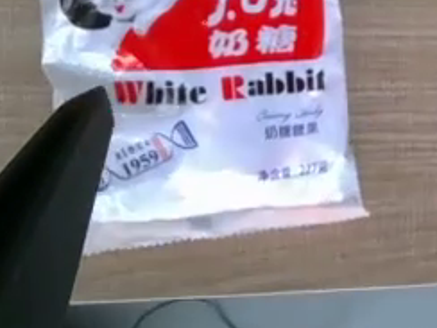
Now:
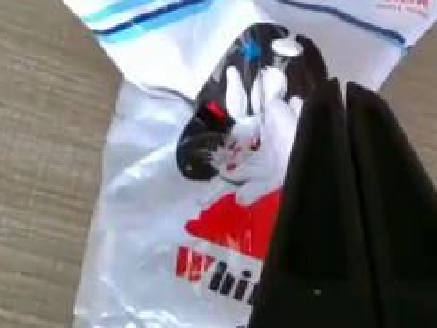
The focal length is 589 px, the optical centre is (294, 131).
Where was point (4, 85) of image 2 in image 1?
out of view
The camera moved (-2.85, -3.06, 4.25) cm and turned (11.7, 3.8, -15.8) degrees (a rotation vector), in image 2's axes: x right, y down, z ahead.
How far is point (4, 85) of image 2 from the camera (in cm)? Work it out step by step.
Same point in image 1: out of view, so can't triangulate
Depth by eye ≈ 22.0 cm
